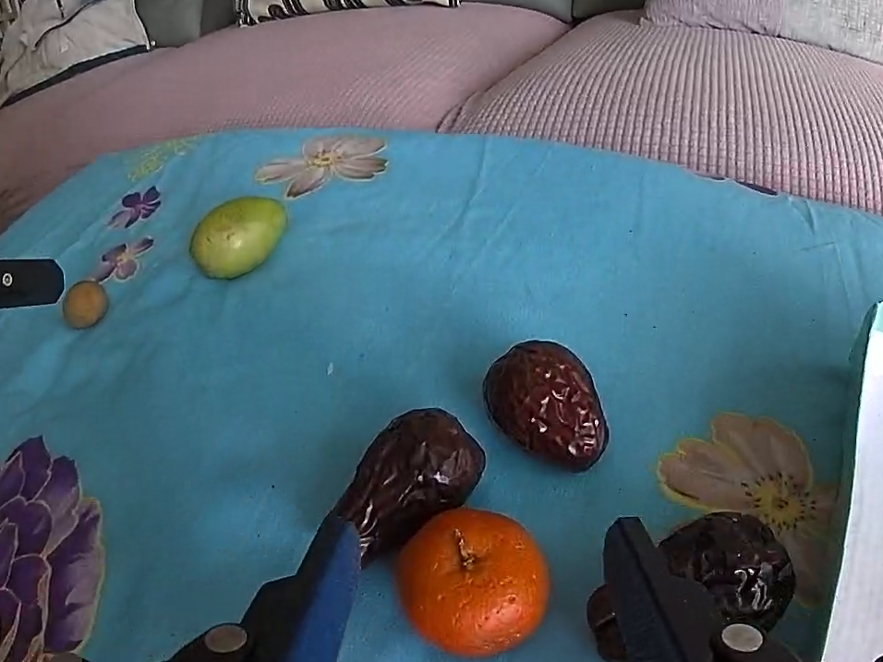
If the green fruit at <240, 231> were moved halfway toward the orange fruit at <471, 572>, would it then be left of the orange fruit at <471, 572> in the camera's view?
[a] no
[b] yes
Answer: [b]
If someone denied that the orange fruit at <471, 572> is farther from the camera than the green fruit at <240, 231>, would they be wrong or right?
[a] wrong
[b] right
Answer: [b]
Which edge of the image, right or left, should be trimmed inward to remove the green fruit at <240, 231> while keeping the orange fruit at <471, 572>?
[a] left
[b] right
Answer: [a]
